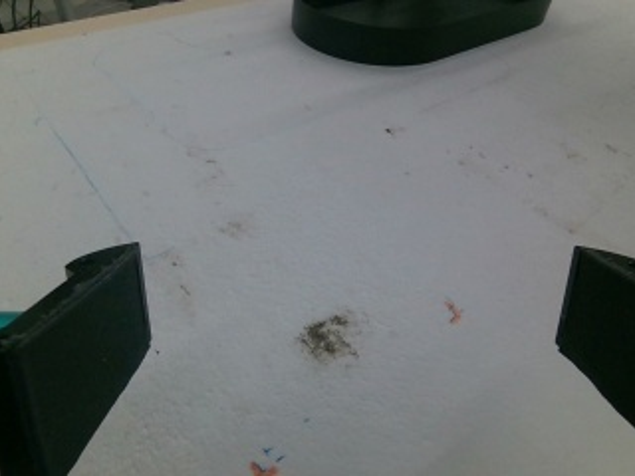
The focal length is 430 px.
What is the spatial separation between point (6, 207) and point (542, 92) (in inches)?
14.28

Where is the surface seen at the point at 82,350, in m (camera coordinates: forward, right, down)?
(0.068, -0.037, 0.018)

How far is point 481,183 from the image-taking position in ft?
0.814

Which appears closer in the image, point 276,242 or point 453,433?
point 453,433

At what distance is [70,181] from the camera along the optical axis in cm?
22.5

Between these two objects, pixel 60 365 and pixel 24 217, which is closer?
pixel 60 365

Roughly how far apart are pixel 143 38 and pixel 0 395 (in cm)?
36.9

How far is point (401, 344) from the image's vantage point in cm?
17.2

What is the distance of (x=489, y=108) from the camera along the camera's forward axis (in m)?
0.309

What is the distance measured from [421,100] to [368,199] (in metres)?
0.121

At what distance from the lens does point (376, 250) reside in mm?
206

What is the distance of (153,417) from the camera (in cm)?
14.5

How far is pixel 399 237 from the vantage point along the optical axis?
0.213m

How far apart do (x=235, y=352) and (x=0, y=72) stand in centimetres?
28.6

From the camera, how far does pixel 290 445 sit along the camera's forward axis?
0.143 meters

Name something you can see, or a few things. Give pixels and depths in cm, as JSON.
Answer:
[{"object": "white mat", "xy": [336, 199], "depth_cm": 23.0}]

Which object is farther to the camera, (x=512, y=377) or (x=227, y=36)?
(x=227, y=36)

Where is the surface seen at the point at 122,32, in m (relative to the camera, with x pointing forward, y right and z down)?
(0.360, -0.166, -0.174)
